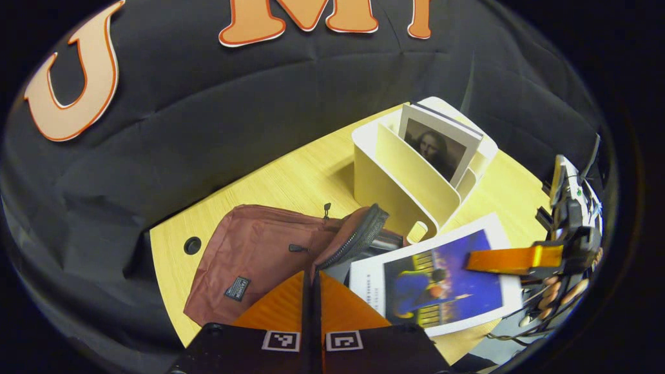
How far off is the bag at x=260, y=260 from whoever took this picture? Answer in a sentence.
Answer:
That's 12 inches.
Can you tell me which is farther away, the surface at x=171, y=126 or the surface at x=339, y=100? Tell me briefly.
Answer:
The surface at x=339, y=100, I'd say.
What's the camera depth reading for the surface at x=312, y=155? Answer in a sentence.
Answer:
I'd estimate 24 inches.
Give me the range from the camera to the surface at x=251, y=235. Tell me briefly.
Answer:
About 13 inches from the camera.
